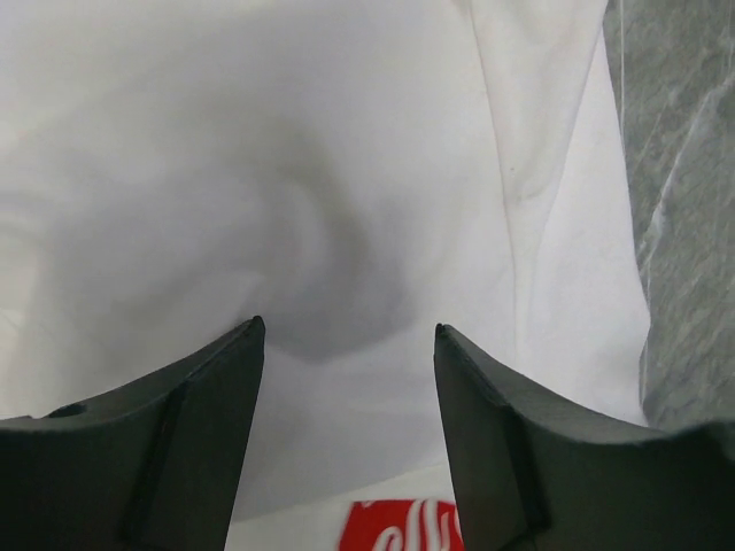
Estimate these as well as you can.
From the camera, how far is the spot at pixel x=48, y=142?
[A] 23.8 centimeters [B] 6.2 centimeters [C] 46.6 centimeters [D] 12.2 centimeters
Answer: D
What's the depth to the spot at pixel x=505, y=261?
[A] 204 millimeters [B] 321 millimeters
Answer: A
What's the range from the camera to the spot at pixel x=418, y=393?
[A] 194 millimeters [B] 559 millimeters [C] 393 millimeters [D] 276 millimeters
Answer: A
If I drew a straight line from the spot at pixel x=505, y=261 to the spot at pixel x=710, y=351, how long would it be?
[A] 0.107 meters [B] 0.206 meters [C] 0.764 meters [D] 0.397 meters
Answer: B
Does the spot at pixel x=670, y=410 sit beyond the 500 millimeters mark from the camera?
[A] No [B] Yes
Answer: A
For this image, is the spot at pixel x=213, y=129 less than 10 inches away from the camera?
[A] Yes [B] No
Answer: A
